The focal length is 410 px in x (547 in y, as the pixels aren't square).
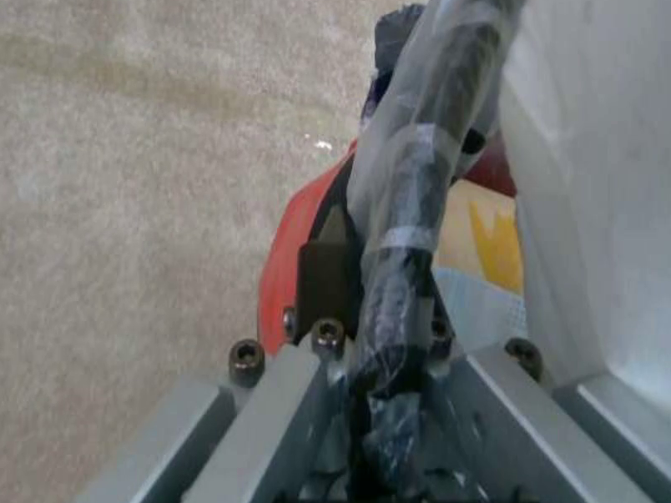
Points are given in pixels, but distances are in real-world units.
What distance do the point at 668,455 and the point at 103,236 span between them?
0.460 meters

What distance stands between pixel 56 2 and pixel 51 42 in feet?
0.172

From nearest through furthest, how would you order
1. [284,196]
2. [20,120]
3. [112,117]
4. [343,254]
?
[343,254] → [20,120] → [112,117] → [284,196]

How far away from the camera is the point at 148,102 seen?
1.664ft

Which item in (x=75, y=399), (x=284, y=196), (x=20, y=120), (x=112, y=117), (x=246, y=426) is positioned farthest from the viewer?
(x=284, y=196)

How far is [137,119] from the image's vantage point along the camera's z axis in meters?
0.491

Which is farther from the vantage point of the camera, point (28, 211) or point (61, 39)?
point (61, 39)

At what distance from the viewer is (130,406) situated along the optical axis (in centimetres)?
37.3

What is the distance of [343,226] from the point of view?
13.1 cm

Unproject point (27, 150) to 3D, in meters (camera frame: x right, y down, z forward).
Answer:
(-0.329, -0.081, 0.416)

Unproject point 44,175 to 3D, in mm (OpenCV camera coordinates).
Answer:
(-308, -60, 413)

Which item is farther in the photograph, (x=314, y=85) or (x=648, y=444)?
(x=314, y=85)

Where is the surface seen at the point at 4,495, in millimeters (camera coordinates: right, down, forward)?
(-261, 144, 311)

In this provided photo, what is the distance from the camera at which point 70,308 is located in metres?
0.378

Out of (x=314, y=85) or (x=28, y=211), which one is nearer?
(x=28, y=211)

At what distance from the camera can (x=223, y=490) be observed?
65mm

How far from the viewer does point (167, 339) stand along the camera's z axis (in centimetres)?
41.0

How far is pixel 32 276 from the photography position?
1.224 ft

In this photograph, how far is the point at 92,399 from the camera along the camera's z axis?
14.20 inches

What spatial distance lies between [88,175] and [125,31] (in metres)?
0.184

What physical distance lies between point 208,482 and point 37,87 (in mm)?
525

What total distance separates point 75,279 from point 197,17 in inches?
14.05

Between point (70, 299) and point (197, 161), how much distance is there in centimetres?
19.5
